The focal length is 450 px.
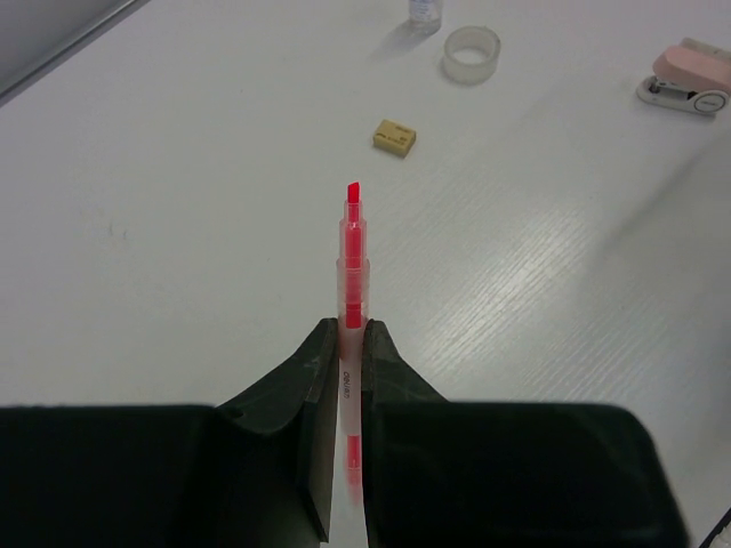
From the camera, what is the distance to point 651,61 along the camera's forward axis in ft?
1.29

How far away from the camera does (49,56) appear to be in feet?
1.67

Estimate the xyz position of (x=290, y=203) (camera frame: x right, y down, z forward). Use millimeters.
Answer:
(-68, -66, 387)

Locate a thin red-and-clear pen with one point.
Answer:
(353,257)

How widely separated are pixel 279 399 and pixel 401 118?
0.37 metres

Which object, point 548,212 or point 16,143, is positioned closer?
point 548,212

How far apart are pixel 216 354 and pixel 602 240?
1.032ft

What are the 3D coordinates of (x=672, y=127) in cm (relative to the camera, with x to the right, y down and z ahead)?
(25.5, -12.8, 37.1)

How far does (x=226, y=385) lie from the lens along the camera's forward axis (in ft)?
1.12

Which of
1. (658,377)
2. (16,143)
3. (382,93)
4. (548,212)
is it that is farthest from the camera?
(16,143)

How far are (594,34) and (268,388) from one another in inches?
18.48

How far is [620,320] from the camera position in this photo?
32.4 cm

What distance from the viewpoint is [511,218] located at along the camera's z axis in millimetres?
360

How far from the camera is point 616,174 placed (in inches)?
14.29

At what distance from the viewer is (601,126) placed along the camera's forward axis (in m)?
0.38

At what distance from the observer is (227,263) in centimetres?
37.5

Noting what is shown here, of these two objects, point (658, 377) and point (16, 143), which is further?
point (16, 143)

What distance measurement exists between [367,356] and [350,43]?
418 millimetres
